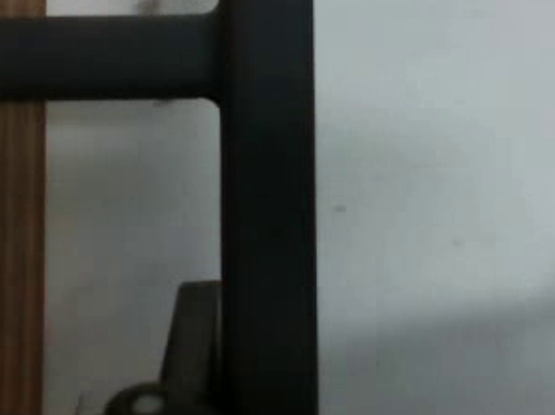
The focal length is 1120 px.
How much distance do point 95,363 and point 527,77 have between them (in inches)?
4.26

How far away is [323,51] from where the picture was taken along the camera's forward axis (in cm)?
23.7

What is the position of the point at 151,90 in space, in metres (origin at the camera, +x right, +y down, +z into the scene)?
(-0.019, -0.017, 0.166)

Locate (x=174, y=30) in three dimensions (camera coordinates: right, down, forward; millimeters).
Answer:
(-15, -26, 166)

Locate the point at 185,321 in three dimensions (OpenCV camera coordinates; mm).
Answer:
(-13, 17, 165)

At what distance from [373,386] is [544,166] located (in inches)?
2.27

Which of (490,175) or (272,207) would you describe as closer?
(272,207)

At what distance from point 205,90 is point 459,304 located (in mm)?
91

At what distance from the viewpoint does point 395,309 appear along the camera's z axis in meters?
0.23

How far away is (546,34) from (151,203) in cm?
9.0

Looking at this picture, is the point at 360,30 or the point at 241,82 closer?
the point at 241,82

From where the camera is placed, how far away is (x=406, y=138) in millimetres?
235

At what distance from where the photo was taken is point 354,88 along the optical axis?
9.29 inches

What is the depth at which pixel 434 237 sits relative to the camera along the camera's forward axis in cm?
23.4

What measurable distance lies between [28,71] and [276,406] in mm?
61

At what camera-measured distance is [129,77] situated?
16.6 cm

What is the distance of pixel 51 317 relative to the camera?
23.8 cm

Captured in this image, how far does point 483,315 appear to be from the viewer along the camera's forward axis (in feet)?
0.76

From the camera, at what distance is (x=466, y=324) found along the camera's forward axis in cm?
23.3
